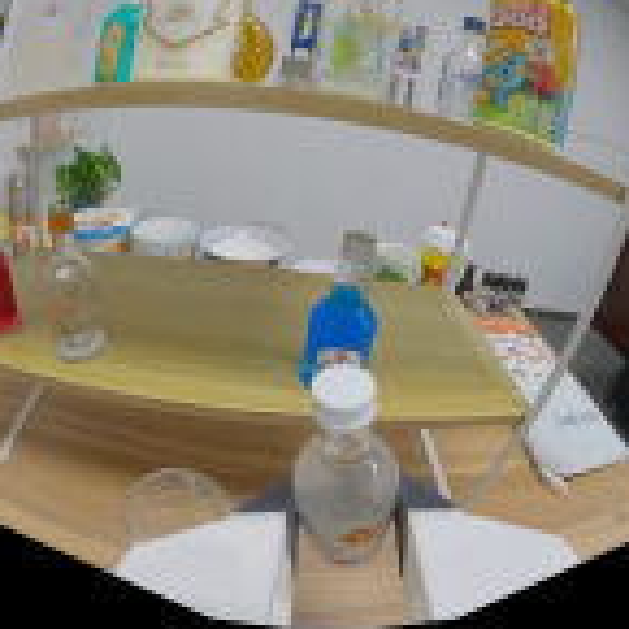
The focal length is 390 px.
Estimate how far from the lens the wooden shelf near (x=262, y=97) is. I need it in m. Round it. Approximately 0.13 m.
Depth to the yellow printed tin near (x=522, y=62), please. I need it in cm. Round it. Approximately 13 cm.
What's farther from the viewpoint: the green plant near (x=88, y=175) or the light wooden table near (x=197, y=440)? The green plant.
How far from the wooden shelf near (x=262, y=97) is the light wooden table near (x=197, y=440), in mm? Approximately 340 mm.
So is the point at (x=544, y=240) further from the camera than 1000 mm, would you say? Yep.
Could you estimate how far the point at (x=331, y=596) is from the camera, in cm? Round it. Approximately 25 cm.
